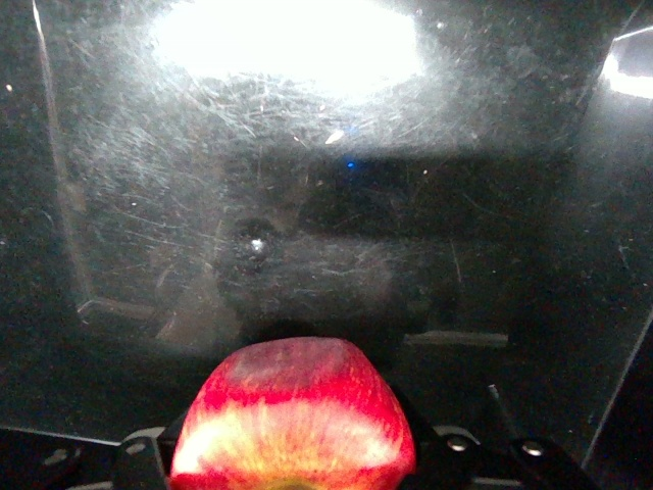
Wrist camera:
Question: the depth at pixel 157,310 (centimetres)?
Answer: 16.2 centimetres

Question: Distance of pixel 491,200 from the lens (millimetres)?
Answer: 136 millimetres

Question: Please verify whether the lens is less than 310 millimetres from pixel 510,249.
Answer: Yes

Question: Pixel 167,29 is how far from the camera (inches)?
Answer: 5.0 inches

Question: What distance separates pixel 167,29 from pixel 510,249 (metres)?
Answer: 0.138 metres

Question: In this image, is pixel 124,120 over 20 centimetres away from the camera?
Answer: No

